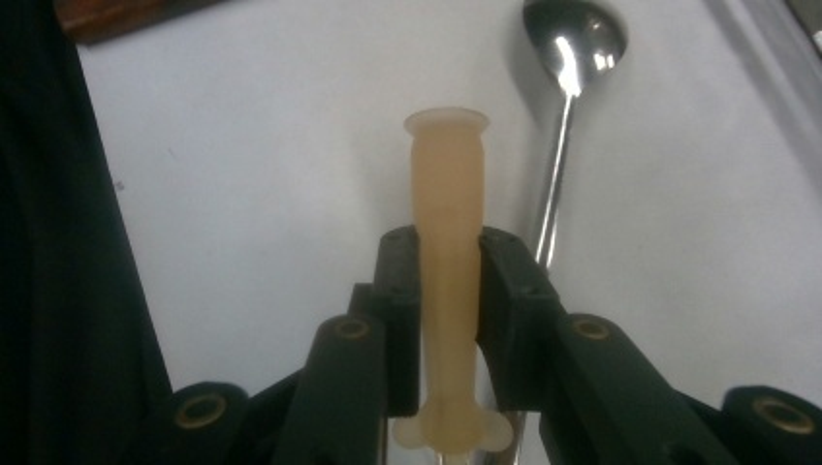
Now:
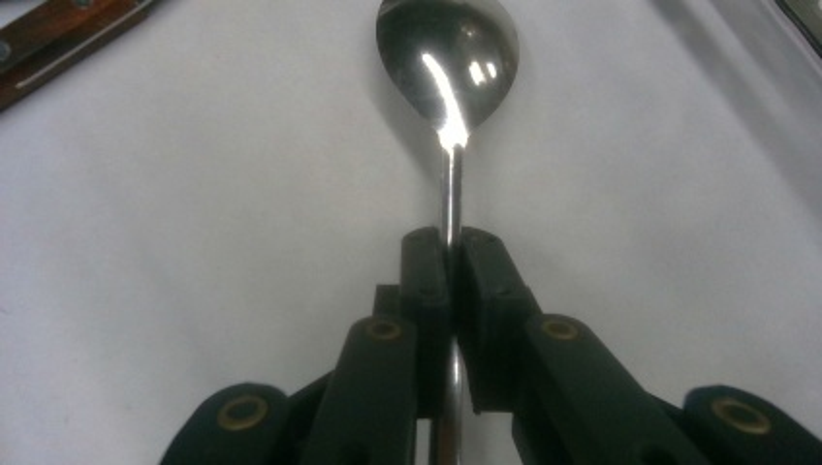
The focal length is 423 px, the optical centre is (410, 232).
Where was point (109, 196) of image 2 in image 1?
[279, 84]
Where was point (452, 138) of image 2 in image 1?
[572, 92]
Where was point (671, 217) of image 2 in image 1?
[721, 191]
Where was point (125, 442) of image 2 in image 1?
[251, 283]
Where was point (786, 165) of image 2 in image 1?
[810, 170]
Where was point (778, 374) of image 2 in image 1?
[790, 324]
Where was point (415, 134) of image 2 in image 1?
[536, 91]
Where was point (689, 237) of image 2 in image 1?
[733, 208]
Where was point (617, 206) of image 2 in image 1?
[682, 174]
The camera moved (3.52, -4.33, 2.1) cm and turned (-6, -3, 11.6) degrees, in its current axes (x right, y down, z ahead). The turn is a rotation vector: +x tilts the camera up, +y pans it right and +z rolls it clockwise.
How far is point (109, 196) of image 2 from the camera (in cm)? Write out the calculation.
In image 1: (279, 84)
Lens distortion: small
Corrected for the turn = (279, 84) rotated by (6, 3, -11.6) degrees = (266, 64)
Disparity in x = 266 − 109 = 157 px
Pixels from centre = 266 − 410 = -144 px
Depth = (focal length × move right − pixels from centre × move ahead) / disparity = (423 × 3.52 − (-144) × 2.1) / 157 = (1488.96 − (-302.4)) / 157 = 1791.36 / 157 = 11.4 cm
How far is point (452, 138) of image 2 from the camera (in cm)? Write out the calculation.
In image 1: (572, 92)
Lens distortion: small
Corrected for the turn = (572, 92) rotated by (6, 3, -11.6) degrees = (567, 3)
Disparity in y = 3 − 138 = -135 px
Pixels from centre = 3 − 232 = -229 px
Depth = (focal length × move down − pixels from centre × move ahead) / disparity = (423 × (-4.33) − (-229) × 2.1) / (-135) = (-1831.59 − (-480.9)) / (-135) = -1350.69 / (-135) = 10.0 cm
